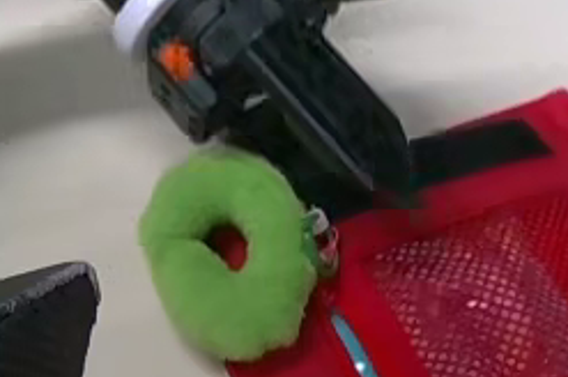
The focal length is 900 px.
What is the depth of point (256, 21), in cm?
29.2
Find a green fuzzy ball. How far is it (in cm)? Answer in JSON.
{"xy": [235, 313], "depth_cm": 29.6}
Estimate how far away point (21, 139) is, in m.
0.360
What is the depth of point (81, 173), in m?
0.350
